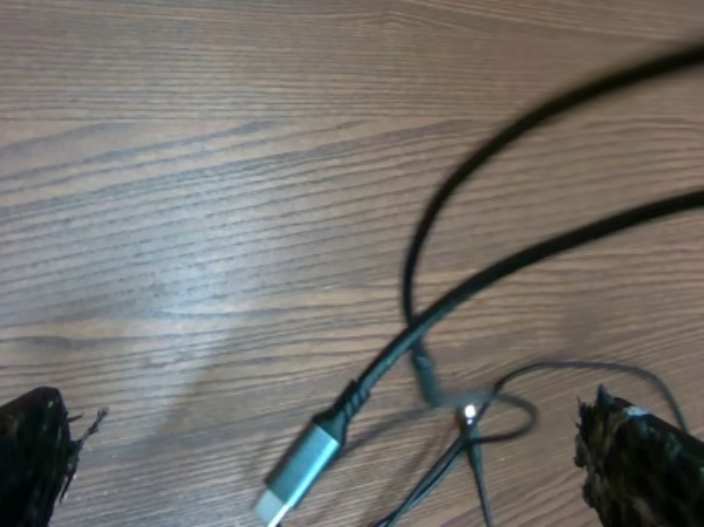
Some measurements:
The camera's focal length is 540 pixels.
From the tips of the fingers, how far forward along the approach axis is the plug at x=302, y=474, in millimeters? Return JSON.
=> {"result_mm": 165}
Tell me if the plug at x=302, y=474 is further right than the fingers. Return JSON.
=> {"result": false}
